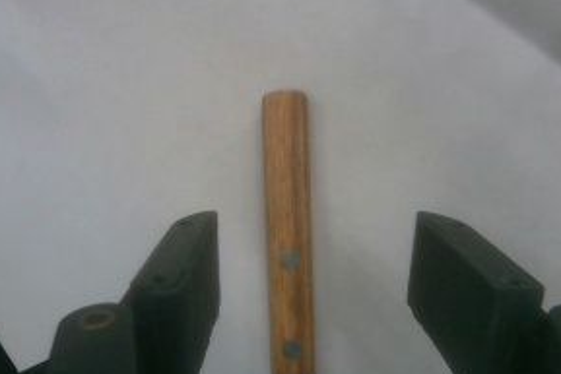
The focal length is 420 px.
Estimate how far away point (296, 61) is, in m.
0.167
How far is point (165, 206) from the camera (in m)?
0.157
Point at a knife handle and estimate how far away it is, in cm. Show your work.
Pixel: (284, 101)
Opposite edges: (266, 237), (308, 235)
Apparent size = sqrt((308 - 266)^2 + (237 - 235)^2) = 42 px
Actual size: about 1.4 cm
Distance from the camera = focal length * actual size / apparent size = 420 * 1.4 / 42 = 14.0 cm
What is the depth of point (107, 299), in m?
0.151
